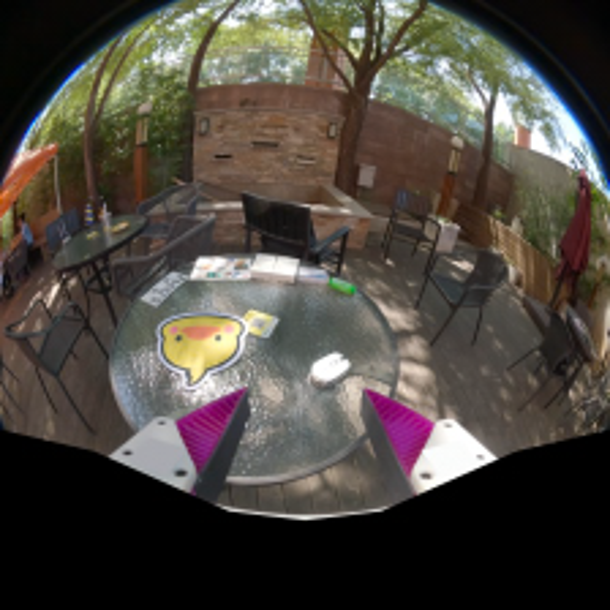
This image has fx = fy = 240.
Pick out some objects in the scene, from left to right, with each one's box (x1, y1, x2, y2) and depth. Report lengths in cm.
- round glass table: [109, 280, 398, 485], 40.1 cm
- black metal chair: [112, 215, 215, 300], 93.5 cm
- lamp post: [133, 101, 152, 204], 223.0 cm
- yellow cartoon mouse pad: [158, 313, 248, 389], 51.6 cm
- black metal chair: [242, 193, 351, 275], 126.1 cm
- white book: [251, 253, 300, 283], 78.3 cm
- white book: [297, 267, 330, 283], 81.0 cm
- green bottle: [330, 278, 357, 294], 78.2 cm
- black metal chair: [381, 188, 441, 270], 394.6 cm
- black metal chair: [414, 251, 509, 346], 144.2 cm
- lamp post: [436, 133, 463, 218], 272.1 cm

